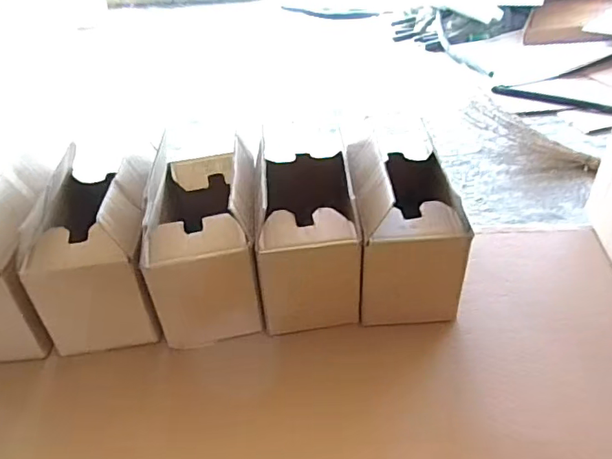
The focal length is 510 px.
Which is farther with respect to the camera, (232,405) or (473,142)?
(473,142)

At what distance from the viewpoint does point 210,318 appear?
0.710 metres

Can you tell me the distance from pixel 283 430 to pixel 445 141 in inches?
84.39

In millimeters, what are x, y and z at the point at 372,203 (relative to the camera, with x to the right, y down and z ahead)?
(83, -32, 637)

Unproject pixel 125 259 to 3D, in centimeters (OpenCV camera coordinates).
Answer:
(-21.5, 3.6, 61.4)

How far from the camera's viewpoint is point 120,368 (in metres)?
0.660

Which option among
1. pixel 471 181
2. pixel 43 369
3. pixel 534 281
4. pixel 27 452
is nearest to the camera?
pixel 27 452

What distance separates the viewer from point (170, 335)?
0.691m

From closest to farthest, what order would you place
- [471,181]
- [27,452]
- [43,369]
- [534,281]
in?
[27,452] < [43,369] < [534,281] < [471,181]

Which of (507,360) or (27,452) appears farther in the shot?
(507,360)

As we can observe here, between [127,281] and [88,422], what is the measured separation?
173mm

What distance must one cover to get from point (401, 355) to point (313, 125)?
2.177 m

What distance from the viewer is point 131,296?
0.649 meters

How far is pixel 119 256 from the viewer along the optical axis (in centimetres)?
61.4

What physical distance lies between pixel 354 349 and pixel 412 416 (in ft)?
0.380

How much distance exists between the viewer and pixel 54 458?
0.584 meters

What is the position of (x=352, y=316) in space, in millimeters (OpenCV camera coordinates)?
(65, 123, 724)

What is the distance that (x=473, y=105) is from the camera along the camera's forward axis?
2.487 m

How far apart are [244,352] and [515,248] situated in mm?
459

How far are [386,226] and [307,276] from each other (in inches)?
6.11

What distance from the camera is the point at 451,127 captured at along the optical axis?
8.607 ft

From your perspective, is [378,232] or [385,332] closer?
[378,232]

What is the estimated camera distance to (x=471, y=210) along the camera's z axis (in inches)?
85.27
